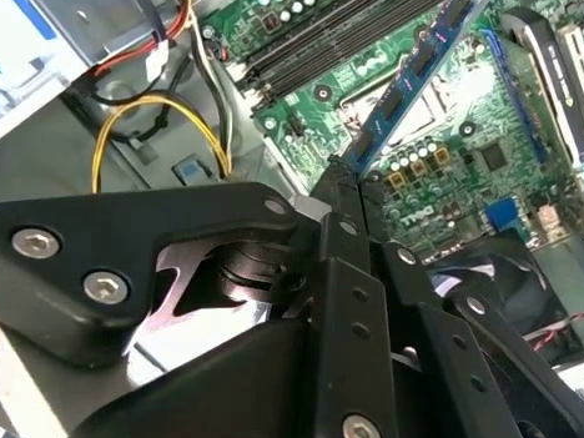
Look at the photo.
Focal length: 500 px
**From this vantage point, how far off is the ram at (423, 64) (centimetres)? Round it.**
17cm.

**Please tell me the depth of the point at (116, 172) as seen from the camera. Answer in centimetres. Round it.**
37cm.

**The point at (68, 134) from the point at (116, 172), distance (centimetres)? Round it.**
4cm.

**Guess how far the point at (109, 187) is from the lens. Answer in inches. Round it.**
14in.

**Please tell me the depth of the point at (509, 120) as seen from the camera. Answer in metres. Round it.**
0.34m.

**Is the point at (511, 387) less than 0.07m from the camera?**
No.

